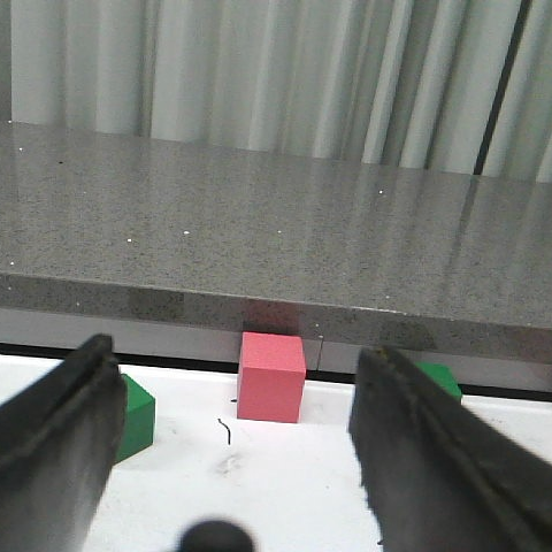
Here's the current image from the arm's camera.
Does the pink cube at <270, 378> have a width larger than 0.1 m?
No.
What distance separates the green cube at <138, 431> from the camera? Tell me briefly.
Relative to the camera, the green cube at <138, 431> sits at a depth of 0.478 m.
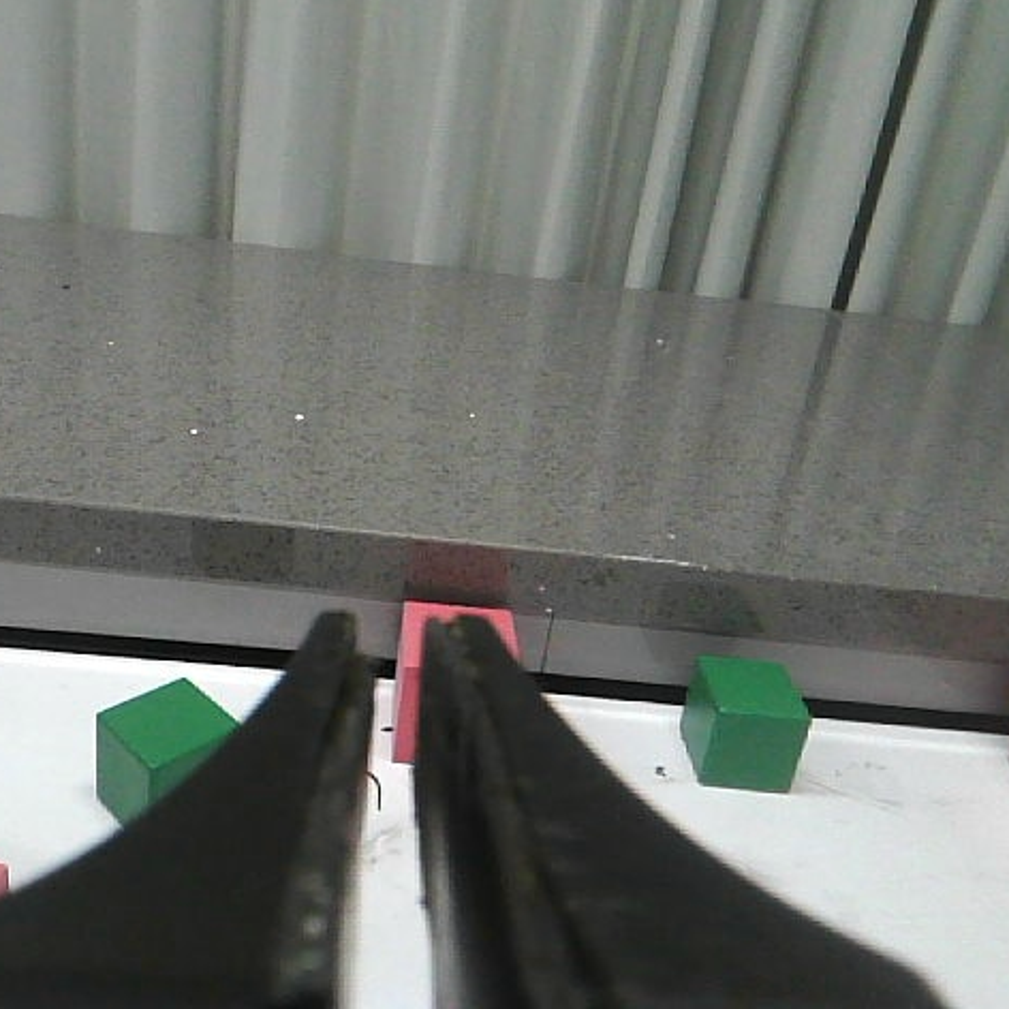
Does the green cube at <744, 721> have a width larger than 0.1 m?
No.
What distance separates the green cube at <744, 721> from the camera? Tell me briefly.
Relative to the camera, the green cube at <744, 721> sits at a depth of 0.538 m.
